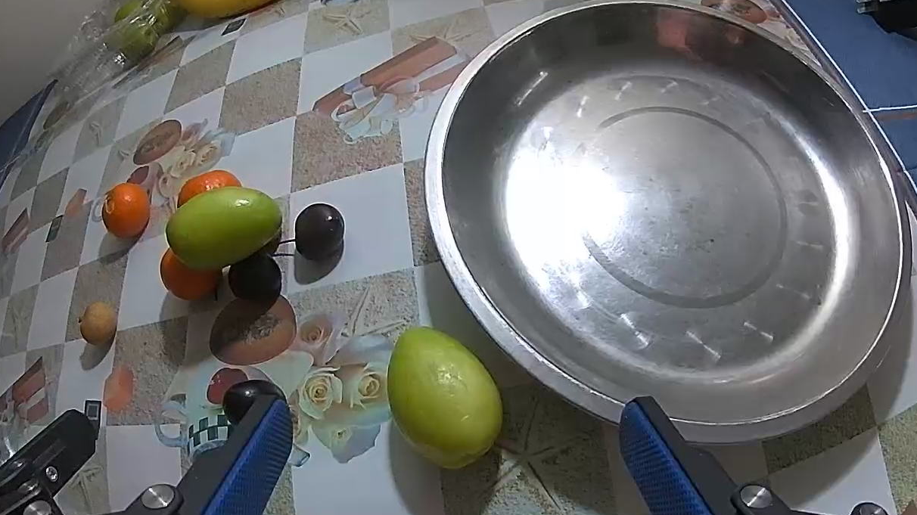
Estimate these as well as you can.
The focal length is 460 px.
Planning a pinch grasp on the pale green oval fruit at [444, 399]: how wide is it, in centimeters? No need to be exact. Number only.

5

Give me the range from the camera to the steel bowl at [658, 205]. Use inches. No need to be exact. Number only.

8

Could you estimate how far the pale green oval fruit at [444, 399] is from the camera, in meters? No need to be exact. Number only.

0.15

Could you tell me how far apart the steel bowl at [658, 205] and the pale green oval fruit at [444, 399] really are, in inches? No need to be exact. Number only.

5

